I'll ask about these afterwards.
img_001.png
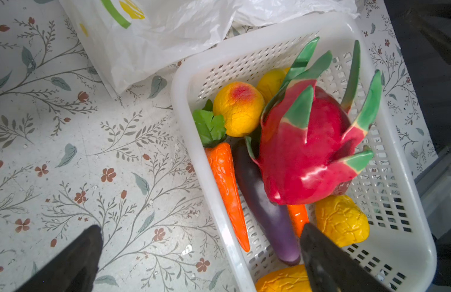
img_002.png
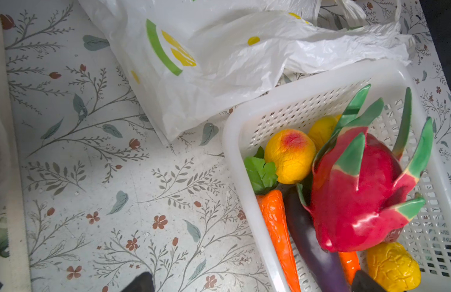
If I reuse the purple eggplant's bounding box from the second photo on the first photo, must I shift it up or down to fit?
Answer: Up.
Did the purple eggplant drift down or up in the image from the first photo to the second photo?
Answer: Down.
